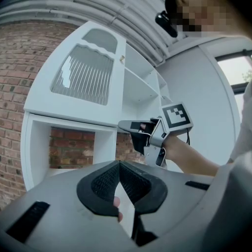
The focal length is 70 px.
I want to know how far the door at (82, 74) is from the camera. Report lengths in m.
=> 0.186
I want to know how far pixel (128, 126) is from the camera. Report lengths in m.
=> 0.208
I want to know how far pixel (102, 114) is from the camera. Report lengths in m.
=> 0.221
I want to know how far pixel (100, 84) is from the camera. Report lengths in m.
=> 0.226
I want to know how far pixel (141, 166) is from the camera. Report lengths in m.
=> 0.091
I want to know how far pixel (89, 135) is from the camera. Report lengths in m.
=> 0.478
